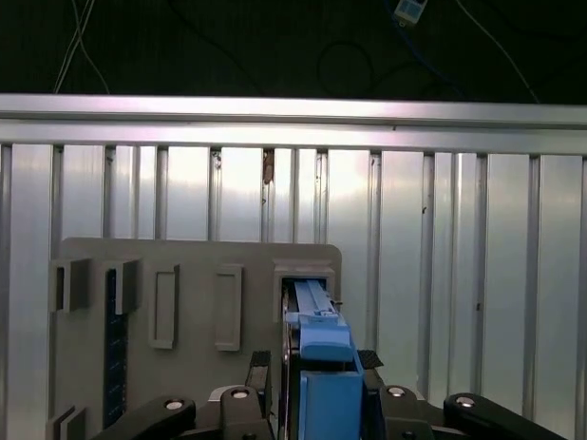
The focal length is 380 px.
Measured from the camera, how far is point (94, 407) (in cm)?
27.2

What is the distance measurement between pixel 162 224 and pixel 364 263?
0.154 metres

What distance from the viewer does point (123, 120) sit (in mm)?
286

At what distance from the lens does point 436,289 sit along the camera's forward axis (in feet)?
0.929

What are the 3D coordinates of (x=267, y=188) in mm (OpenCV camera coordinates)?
(-20, -24, 285)

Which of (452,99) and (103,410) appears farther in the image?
(452,99)

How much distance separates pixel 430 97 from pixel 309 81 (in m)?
0.363

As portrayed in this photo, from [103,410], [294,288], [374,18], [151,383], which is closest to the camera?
[294,288]

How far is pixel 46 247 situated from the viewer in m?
0.281

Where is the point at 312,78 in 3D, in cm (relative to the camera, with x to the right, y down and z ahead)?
(5.5, -41.8, 111.4)

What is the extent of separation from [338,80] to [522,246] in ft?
3.079

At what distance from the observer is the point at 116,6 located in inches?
44.04

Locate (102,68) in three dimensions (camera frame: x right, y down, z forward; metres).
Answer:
(-0.576, -0.455, 1.119)

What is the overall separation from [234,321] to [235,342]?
14 millimetres

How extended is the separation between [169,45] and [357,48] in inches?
22.06

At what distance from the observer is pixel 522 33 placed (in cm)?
111.6

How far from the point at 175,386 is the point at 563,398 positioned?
0.947ft

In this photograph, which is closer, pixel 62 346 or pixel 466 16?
pixel 62 346

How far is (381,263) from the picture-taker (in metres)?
0.282

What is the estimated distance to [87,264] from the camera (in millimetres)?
270

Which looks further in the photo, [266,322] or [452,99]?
[452,99]

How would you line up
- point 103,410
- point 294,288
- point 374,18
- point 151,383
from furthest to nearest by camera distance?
point 374,18 → point 151,383 → point 103,410 → point 294,288

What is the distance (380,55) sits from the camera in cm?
111.3
